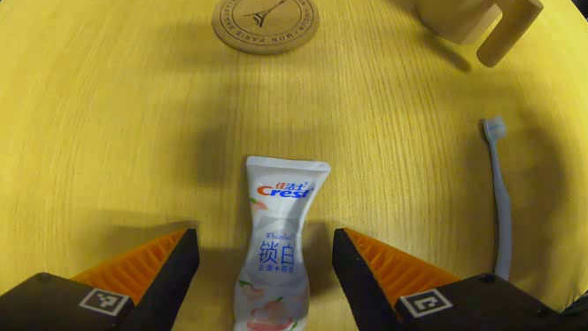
I wonder if the surface at (426, 85) is further away from the camera than the surface at (370, 228).
Yes
Which object lies further away from the lens, the surface at (382, 71) or the surface at (196, 161)?
The surface at (382, 71)
I'd like the distance from the camera to the surface at (349, 159).
About 18.1 centimetres
Based on this photo, what's the distance between the surface at (349, 159) and the surface at (370, 228)?
About 5.2 centimetres
